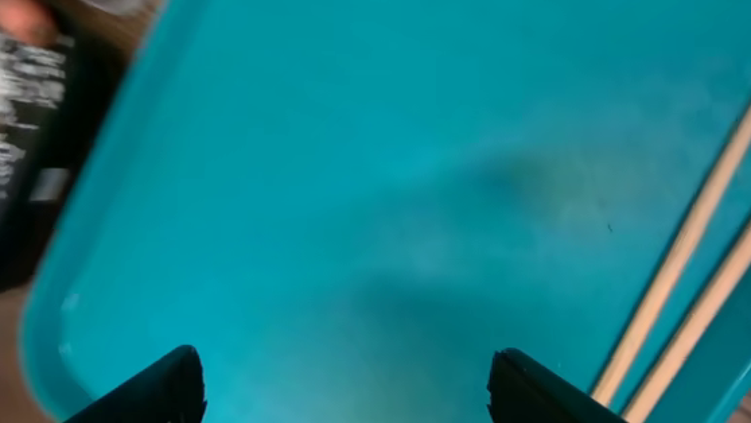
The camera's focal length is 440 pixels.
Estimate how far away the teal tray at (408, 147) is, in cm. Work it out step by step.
Physical size ≈ 30.1 cm
Edge pixels: (66, 212), (683, 212)
Size in the image = 683 - 66 = 617 px
Distance from the camera = focal length * physical size / size in the image = 440 * 30.1 / 617 = 21.5 cm
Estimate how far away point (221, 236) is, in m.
0.23
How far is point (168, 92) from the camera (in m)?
0.24
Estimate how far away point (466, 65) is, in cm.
19.5
